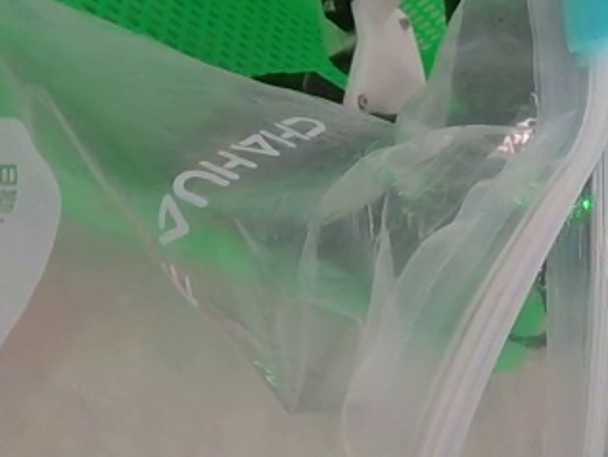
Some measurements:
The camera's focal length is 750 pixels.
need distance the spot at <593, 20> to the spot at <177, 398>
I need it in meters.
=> About 0.322 meters, straight-line.
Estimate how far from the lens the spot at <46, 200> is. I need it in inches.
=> That's 13.2 inches.
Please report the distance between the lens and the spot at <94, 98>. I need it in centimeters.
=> Around 34.8 centimeters.
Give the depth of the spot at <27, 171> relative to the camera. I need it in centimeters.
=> Somewhere near 33.2 centimeters.
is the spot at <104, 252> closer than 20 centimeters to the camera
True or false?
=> false
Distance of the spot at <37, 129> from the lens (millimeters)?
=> Roughly 343 millimeters from the viewpoint.
